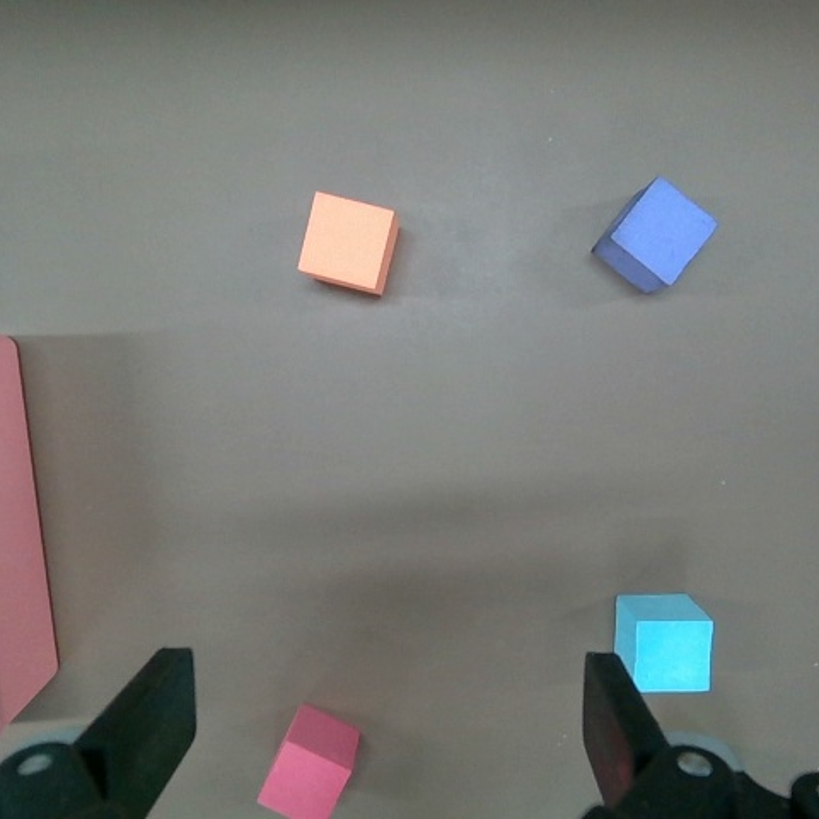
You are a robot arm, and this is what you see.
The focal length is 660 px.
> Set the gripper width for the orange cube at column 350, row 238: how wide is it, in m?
0.065 metres
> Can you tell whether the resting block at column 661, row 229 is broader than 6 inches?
No
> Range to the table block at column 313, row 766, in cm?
52.6 centimetres
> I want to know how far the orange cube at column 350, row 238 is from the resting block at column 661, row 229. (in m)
0.230 metres
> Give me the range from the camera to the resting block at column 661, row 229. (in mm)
488 millimetres
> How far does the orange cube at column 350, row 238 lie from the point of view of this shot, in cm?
48.7 centimetres
